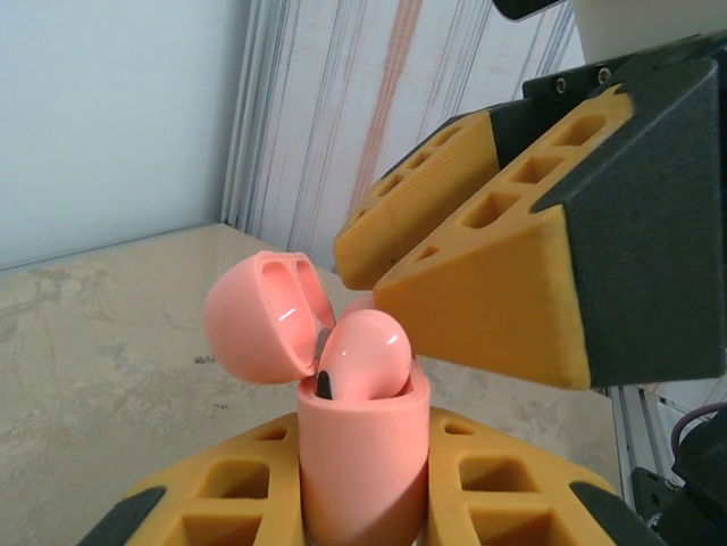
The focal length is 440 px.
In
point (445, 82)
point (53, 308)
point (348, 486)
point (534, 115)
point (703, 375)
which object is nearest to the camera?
point (348, 486)

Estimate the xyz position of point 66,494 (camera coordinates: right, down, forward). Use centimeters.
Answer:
(-20.5, 15.7, 30.7)

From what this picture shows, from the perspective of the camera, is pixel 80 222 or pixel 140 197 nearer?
pixel 80 222

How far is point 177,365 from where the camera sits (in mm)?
454

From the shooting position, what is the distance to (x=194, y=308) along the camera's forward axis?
55.5 centimetres

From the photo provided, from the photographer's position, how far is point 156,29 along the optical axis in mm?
662

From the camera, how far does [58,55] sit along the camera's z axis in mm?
563

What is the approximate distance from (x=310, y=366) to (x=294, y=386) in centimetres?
42.0

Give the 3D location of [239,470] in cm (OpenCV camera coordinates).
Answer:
(-1.9, 3.2, 7.0)

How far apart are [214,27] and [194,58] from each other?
0.064m

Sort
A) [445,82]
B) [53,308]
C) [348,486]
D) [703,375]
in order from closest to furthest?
[348,486] < [703,375] < [53,308] < [445,82]

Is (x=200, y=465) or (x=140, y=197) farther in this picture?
(x=140, y=197)

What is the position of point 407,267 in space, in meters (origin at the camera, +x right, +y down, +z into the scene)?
(0.010, 0.000, 0.088)

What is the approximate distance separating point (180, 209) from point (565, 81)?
0.841 meters

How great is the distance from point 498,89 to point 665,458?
0.528 meters

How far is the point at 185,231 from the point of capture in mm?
765

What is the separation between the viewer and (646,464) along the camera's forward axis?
1.644 ft

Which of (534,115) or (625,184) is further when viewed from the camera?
(534,115)

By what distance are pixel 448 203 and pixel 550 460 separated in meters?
0.082

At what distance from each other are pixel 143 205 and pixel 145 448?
0.539 m

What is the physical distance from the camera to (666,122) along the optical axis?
7.0 cm

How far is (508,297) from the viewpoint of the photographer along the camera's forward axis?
0.249 feet

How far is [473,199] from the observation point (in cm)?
9.3
